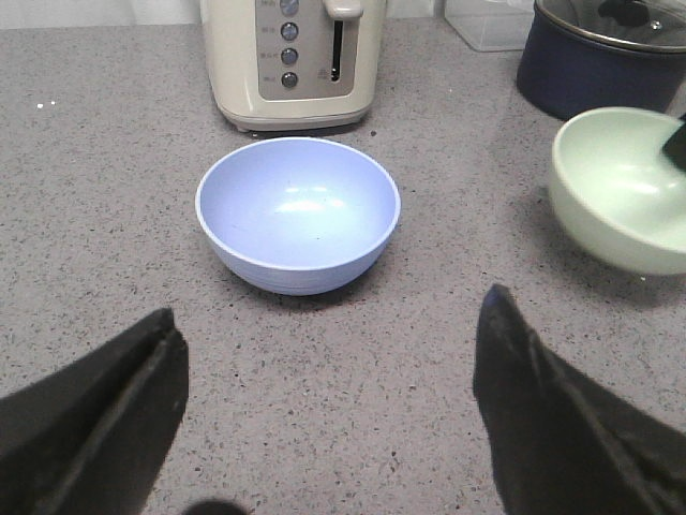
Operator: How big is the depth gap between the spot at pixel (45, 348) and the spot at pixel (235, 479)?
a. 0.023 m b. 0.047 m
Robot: b
